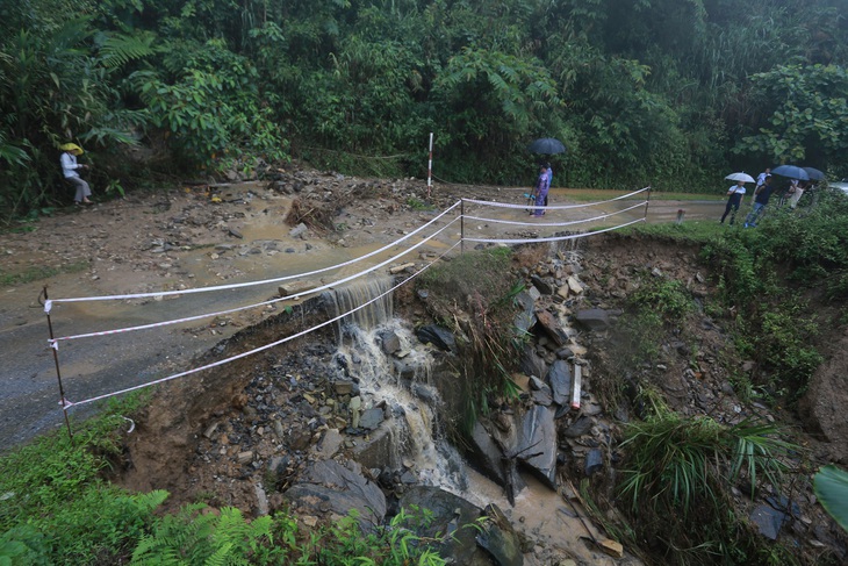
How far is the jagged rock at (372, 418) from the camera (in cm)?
589.1
